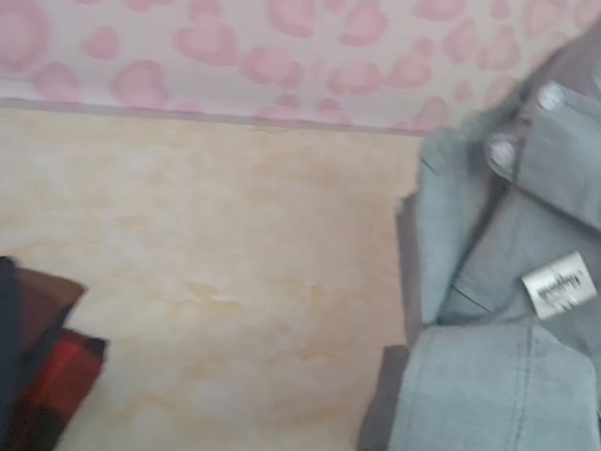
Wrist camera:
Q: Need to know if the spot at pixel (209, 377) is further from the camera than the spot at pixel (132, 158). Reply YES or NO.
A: NO.
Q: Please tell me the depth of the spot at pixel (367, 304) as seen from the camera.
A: 49.6 cm.
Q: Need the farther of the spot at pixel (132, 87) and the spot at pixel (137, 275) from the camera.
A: The spot at pixel (132, 87).
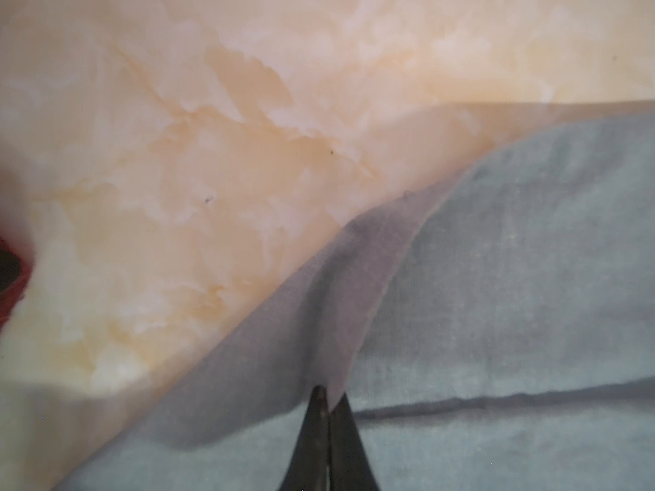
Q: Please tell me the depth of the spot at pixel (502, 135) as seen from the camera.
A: 8.8 cm.
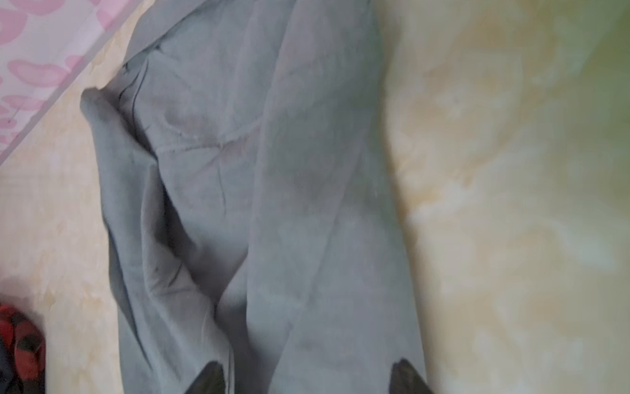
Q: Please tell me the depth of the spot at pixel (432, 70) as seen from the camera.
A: 16.5 cm.
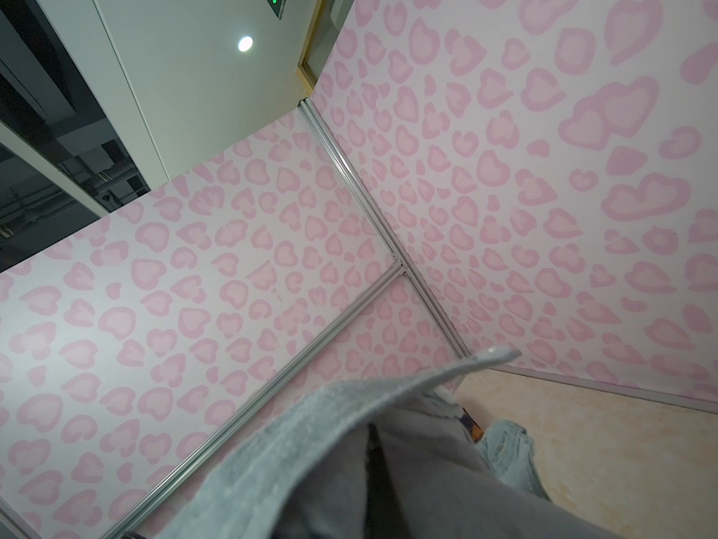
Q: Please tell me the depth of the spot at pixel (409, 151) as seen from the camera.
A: 74.7 cm.
